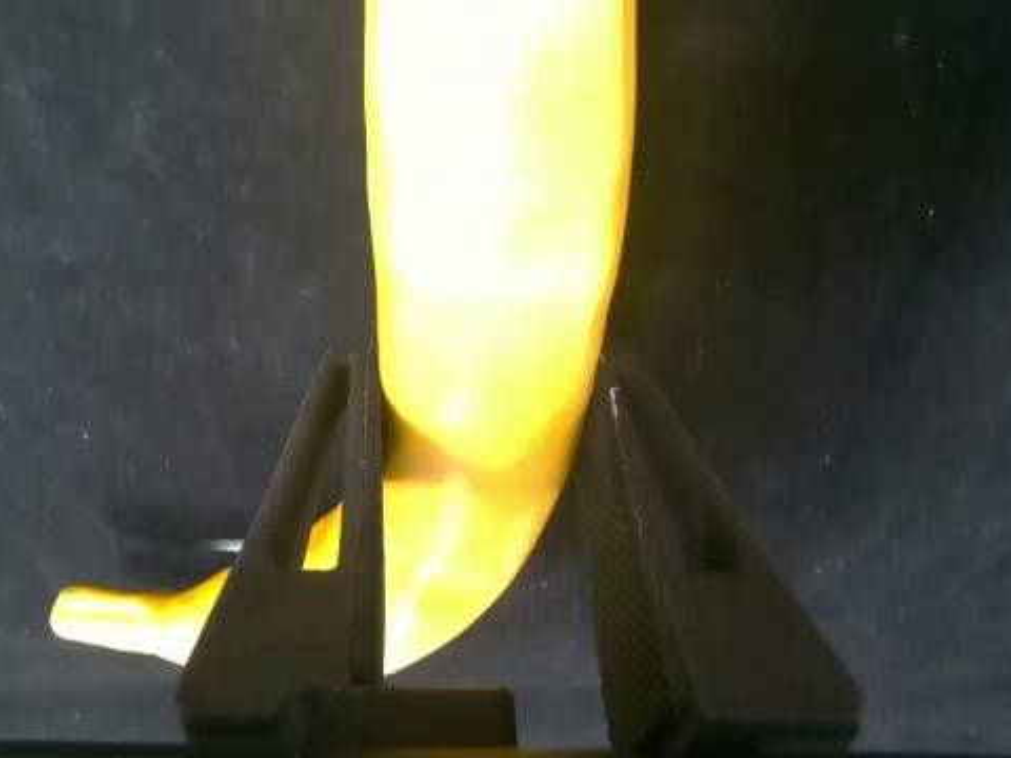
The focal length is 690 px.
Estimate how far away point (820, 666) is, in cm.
7.1
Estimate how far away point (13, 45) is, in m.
0.097
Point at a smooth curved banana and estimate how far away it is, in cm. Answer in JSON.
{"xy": [491, 274], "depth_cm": 9.2}
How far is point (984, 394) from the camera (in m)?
0.129
